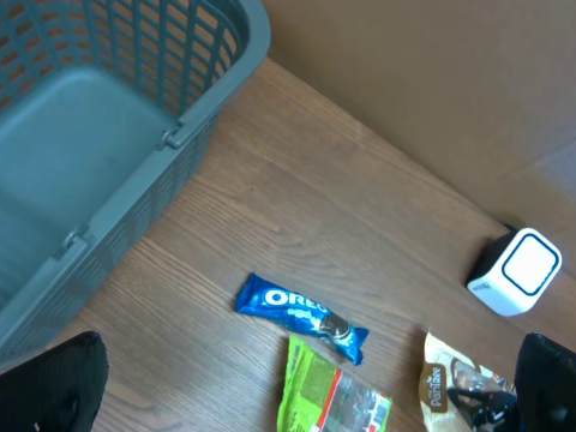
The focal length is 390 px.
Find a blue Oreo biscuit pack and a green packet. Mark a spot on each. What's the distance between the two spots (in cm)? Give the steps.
Blue Oreo biscuit pack: pixel (265, 300), depth ≈ 51.9 cm
Green packet: pixel (330, 403), depth ≈ 49.8 cm
Difference in the image plane ≈ 15.4 cm
Depth difference = 51.9 - 49.8 = 2.1 cm
Straight-line distance = √(difference in the image plane² + depth difference²) = √(15.4² + 2.1²) = 15.5 cm
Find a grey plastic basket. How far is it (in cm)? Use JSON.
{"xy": [79, 88], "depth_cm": 53.7}
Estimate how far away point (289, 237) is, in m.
0.59
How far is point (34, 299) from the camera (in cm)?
24.2
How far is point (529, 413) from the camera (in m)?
0.08
